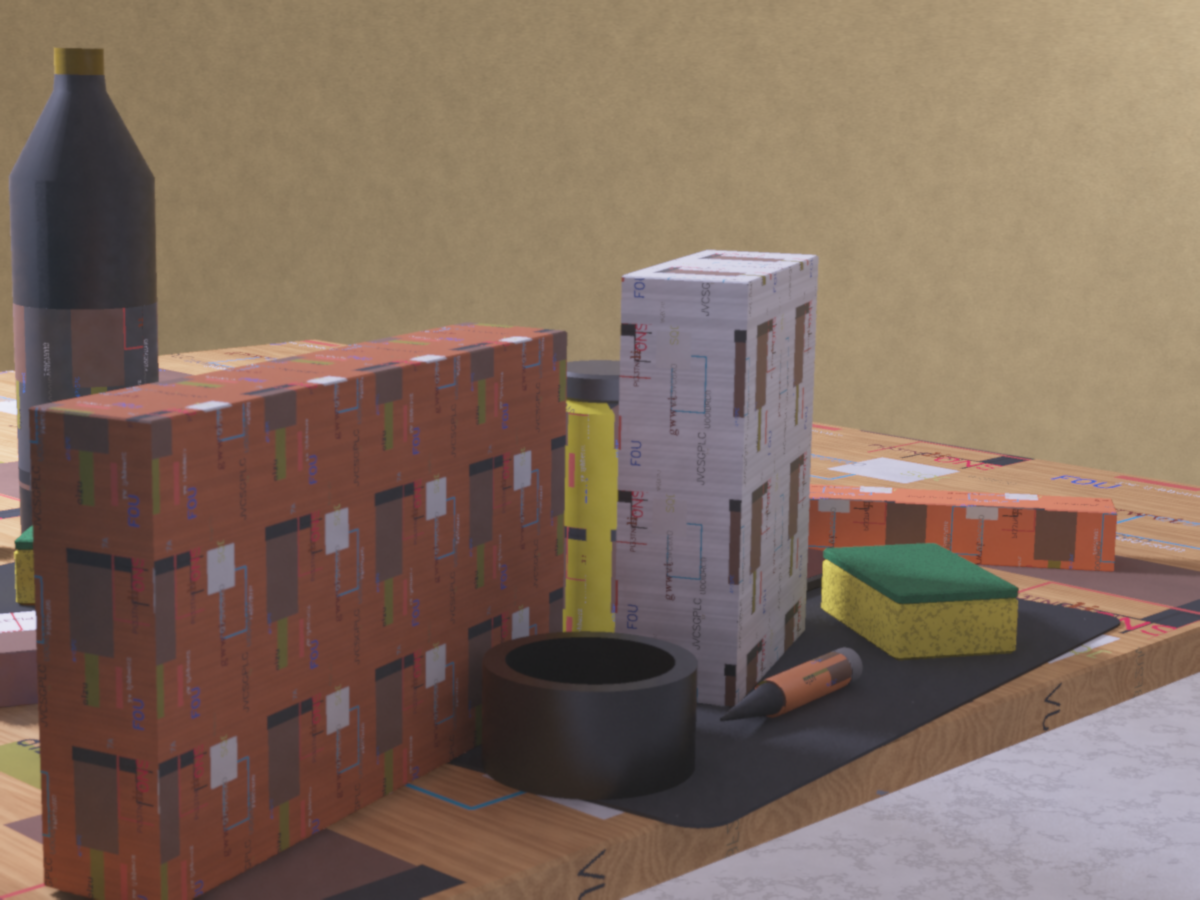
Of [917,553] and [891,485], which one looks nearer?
[917,553]

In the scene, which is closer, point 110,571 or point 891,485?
point 110,571

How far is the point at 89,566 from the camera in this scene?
76.1cm

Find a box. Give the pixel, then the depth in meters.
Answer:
(716, 460), 1.012 meters

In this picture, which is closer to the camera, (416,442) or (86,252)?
(416,442)

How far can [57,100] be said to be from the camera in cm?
128.6

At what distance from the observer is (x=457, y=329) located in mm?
999

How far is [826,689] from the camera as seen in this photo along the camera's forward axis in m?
1.043

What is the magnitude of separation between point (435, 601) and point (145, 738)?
18.8 centimetres

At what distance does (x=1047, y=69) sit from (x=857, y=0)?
47.5 cm

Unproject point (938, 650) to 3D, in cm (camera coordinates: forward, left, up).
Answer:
(112.2, -18.0, -10.6)

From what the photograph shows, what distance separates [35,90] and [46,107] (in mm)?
5114

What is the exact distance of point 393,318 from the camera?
5.547 meters

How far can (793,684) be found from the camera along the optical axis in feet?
3.346

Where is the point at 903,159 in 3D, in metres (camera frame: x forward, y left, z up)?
(4.683, -0.673, 0.644)

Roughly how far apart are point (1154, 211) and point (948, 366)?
0.576m

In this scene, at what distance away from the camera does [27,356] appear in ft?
4.257

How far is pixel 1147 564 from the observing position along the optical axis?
1354 millimetres
